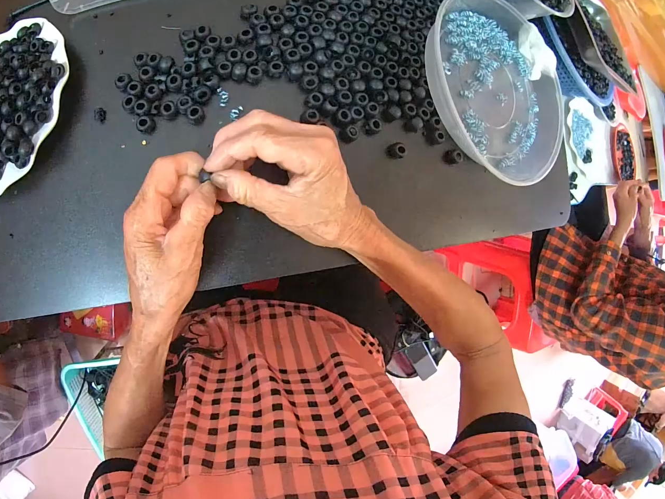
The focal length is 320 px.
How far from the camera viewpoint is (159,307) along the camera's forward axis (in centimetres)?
19.4

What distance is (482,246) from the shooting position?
1.01 metres

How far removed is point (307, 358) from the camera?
31.9cm

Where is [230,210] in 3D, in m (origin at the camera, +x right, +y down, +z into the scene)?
(-0.085, -0.033, 0.261)

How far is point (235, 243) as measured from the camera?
266 mm

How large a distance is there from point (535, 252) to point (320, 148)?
2.563 ft

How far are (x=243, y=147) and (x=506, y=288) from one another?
1493 millimetres

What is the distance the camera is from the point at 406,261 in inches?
10.34

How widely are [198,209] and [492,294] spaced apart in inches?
58.20

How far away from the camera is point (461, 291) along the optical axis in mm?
288

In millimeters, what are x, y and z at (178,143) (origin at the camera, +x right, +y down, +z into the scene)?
(-128, -91, 240)

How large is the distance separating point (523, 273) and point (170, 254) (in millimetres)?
970

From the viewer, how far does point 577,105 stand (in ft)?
1.68

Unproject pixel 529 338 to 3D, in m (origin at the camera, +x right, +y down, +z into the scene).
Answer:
(0.592, 0.258, 0.810)

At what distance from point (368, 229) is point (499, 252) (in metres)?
0.88

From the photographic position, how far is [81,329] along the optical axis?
2.458ft

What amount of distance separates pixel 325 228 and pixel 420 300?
12.7 centimetres

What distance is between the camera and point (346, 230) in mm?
233
